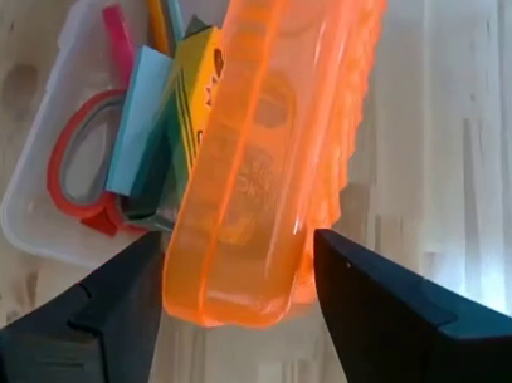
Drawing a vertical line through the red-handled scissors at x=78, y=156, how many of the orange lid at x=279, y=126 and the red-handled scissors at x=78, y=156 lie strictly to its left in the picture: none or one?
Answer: none
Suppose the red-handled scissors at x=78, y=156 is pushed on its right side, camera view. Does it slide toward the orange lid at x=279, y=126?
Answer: no
